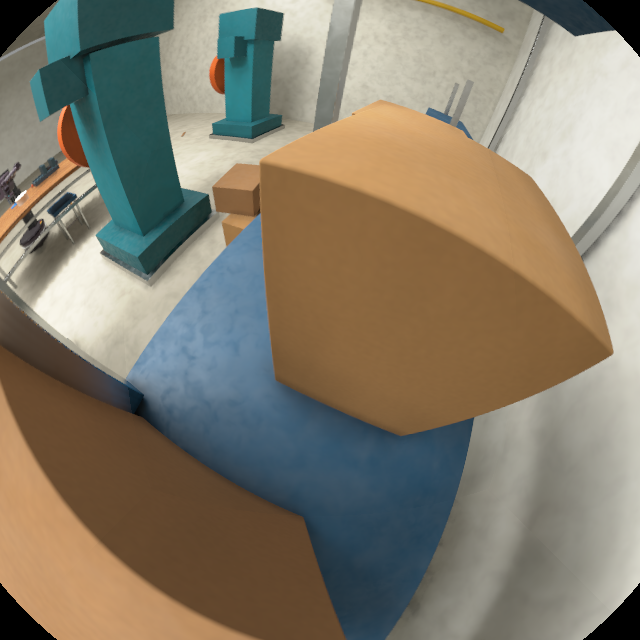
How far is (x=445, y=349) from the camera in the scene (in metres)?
0.130

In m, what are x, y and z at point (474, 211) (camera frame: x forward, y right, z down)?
(0.089, 0.069, -0.048)

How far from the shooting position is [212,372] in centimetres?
33.7

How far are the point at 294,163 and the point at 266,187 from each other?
17 millimetres

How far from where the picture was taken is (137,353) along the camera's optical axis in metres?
1.446

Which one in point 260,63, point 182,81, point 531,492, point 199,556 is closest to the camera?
point 199,556

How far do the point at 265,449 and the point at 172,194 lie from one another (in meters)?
2.213

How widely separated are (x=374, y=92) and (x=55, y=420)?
5.504 meters

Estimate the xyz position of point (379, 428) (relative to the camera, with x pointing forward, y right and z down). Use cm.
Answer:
(32.8, 8.5, 15.6)

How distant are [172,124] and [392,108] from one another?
701.9cm

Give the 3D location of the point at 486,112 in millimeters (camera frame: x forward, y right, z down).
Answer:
(2626, 2971, -3703)

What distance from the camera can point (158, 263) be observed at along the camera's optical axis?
1.760 metres

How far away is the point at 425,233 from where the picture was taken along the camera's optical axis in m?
0.083

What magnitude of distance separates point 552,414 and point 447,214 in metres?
1.328

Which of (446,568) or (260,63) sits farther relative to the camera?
(260,63)

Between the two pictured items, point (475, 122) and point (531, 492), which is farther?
point (475, 122)

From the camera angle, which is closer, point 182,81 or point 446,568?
point 446,568

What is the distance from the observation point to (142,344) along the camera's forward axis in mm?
1486

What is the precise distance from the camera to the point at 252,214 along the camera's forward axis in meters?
1.810

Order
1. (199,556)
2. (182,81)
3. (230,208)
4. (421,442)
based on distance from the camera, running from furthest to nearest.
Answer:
(182,81) → (230,208) → (421,442) → (199,556)

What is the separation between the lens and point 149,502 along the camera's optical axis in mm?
93

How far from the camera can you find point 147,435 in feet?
0.721

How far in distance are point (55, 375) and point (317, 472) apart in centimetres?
32.8
